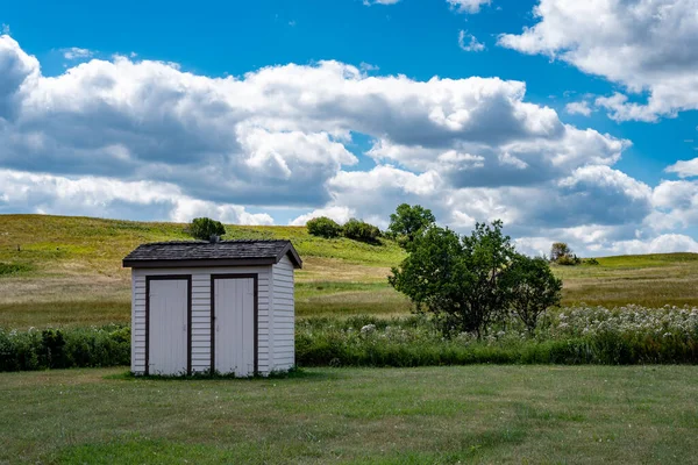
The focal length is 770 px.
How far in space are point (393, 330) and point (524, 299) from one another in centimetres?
584

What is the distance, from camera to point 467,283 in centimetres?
2697

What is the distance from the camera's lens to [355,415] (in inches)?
474

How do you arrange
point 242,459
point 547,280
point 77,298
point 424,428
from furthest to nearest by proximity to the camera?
point 77,298 > point 547,280 > point 424,428 > point 242,459

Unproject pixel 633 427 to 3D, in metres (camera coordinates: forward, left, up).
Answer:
(11.11, -4.09, -2.80)

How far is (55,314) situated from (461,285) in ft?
83.3

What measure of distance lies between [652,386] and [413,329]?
11.9 m

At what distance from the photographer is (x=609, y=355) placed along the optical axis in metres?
20.5

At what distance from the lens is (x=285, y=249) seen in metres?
19.7

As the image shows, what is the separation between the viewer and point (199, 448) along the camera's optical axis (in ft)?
32.7

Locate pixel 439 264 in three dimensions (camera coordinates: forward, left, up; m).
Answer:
(28.42, -3.31, -1.18)

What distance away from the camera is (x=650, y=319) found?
23609 mm

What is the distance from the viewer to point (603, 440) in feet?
33.8

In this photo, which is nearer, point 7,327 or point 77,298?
point 7,327

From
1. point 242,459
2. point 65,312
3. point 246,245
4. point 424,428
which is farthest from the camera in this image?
point 65,312

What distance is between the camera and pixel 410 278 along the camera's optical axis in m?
28.6

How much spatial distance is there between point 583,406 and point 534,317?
15.1 m

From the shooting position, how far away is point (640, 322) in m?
23.6

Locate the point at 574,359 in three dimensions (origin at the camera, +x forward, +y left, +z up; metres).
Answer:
(20.78, -6.05, -3.42)

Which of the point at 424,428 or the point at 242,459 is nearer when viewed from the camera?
the point at 242,459

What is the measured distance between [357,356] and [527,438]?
11.6m

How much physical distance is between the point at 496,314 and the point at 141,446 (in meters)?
20.1

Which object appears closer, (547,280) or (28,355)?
(28,355)
